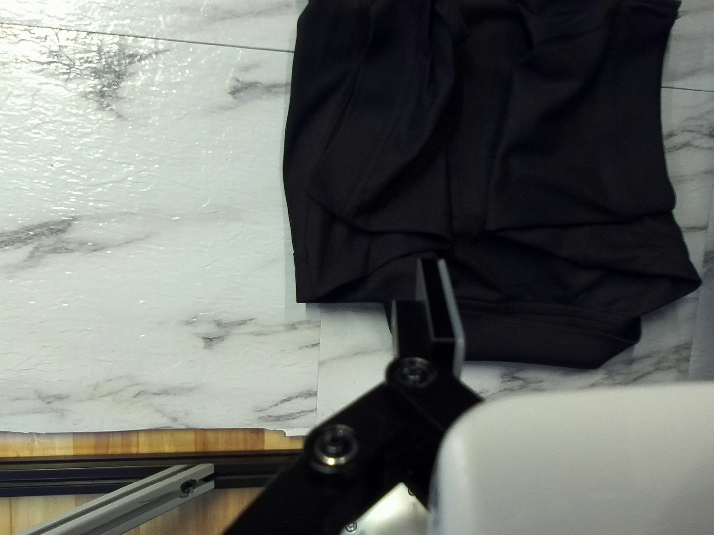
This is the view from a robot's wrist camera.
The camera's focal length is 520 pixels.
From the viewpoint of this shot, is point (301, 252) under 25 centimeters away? no
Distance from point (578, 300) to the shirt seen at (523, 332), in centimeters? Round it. 5 centimeters
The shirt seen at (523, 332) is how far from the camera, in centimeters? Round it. 37 centimeters
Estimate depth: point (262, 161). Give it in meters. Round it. 0.37 meters
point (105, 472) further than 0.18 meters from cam yes
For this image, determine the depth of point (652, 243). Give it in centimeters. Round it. 38 centimeters
